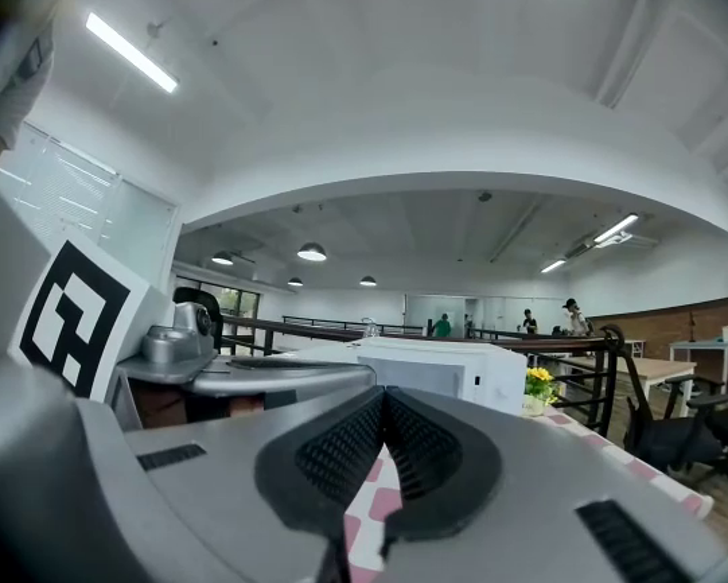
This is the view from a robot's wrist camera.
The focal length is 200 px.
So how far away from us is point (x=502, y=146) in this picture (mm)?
Estimated at 1157 mm.
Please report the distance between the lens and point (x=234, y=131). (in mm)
2374 mm from the camera.
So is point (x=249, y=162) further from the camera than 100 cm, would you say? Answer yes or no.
Yes.
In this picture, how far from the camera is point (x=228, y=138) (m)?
About 2.416 m from the camera.
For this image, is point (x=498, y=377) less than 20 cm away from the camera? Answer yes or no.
No.
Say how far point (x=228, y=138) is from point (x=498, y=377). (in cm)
I'd say 405.7 cm.
